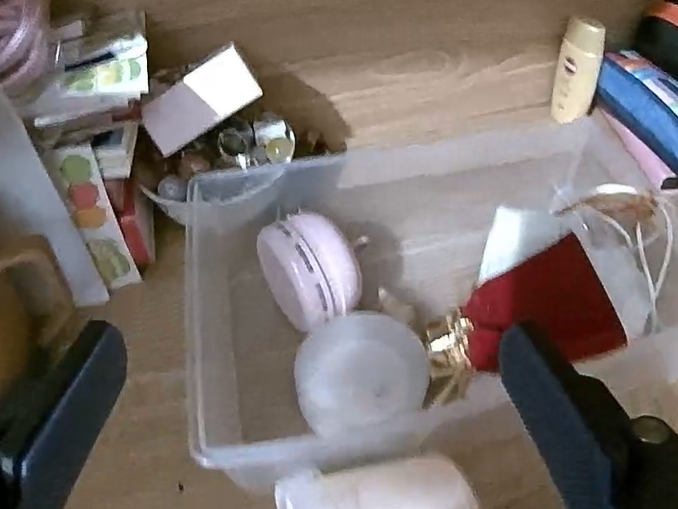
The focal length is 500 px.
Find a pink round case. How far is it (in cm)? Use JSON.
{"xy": [307, 259], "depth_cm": 24.2}
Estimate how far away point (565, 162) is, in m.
0.32
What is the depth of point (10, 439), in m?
0.06
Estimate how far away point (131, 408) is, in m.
0.24
